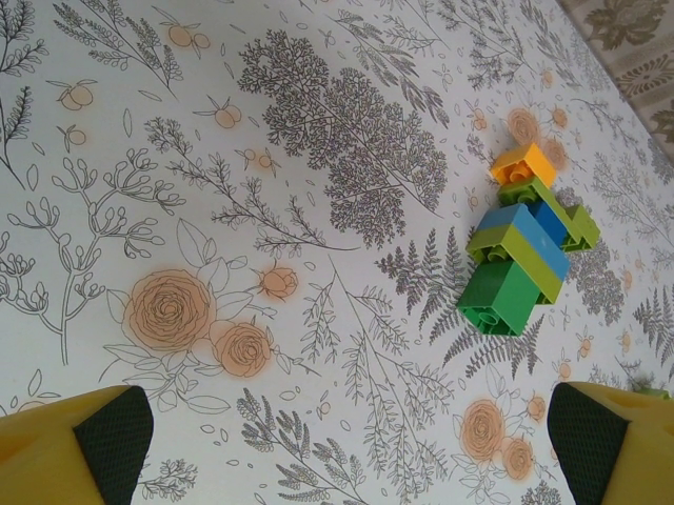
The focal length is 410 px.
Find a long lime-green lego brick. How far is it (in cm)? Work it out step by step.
Position in the image: (507, 237)
Endpoints: (476, 231), (560, 286)
Size in the image = sqrt((560 - 476)^2 + (286 - 231)^2) = 100 px
True size: about 6.8 cm
Distance from the camera = focal length * true size / size in the image = 410 * 6.8 / 100 = 27.9 cm
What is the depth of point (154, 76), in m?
0.206
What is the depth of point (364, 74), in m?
0.269
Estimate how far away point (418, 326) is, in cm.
26.3
